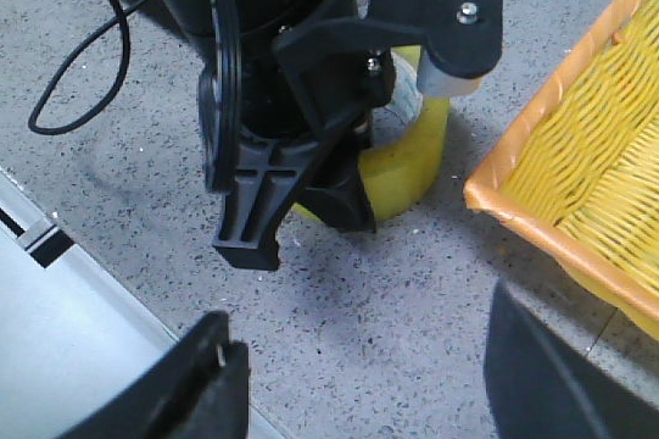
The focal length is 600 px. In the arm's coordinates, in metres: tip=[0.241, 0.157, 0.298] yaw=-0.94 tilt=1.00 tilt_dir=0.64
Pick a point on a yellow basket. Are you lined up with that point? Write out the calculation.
Yellow basket: at (615, 172)
Spot straight below the gripper: below the image
Offset right in the image ≈ 0.140 m
Offset up in the image ≈ 0.161 m
Image right, in the arm's axes = (cos(yaw), sin(yaw)) = (cos(-0.94), sin(-0.94)) = (0.590, -0.808)
Image up, in the arm's axes = (-sin(yaw), cos(yaw)) = (0.808, 0.590)
Move = offset right × image right + offset up × image up = 0.140 × (0.590, -0.808) + 0.161 × (0.808, 0.590) = (0.213, -0.018) m
New position = tip + move = (0.241, 0.157) + (0.213, -0.018) = (0.454, 0.139) m
Distance to move = √(0.213² + (-0.018)²) = 0.214 m
Lined up (within 0.02 m)? 0.214 ≥ 0.02, so no
